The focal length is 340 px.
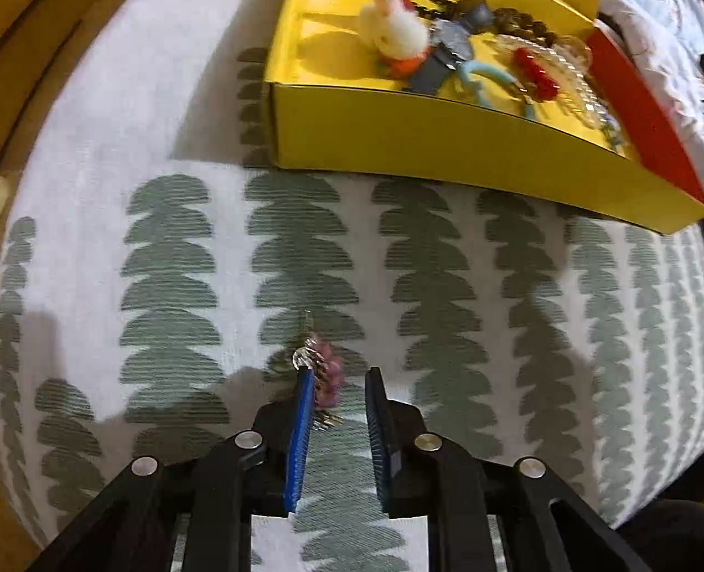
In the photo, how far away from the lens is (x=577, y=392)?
0.173m

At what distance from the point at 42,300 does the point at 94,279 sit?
0.041 meters

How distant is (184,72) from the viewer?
16.5 cm

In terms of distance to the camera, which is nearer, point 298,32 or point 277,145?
point 277,145

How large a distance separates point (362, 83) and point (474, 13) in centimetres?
13.3

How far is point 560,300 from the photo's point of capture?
183 millimetres

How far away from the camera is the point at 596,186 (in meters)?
0.163

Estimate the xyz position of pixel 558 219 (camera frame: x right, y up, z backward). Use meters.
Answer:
(0.137, 0.044, -0.195)

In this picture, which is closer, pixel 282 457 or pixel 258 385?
pixel 282 457

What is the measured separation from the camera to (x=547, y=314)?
17.9 cm

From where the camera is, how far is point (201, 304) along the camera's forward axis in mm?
139

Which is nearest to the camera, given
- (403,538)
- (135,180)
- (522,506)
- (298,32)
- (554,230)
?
(522,506)

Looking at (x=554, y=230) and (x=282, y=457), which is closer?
(x=282, y=457)

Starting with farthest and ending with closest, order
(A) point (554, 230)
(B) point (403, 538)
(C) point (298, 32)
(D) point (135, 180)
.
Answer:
(A) point (554, 230) > (C) point (298, 32) > (D) point (135, 180) > (B) point (403, 538)

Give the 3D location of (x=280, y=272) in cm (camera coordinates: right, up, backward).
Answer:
(-3.2, 0.6, -15.2)

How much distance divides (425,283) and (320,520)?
121 mm

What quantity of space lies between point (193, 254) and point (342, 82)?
133mm

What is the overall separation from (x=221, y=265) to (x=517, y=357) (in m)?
0.159

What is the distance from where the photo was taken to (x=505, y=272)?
0.590 feet

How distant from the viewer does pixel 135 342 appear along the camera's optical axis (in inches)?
4.99

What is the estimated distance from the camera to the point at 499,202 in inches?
7.54

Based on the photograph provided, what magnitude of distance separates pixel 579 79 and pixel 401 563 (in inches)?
13.70

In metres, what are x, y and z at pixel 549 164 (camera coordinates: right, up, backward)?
(0.105, 0.064, -0.151)
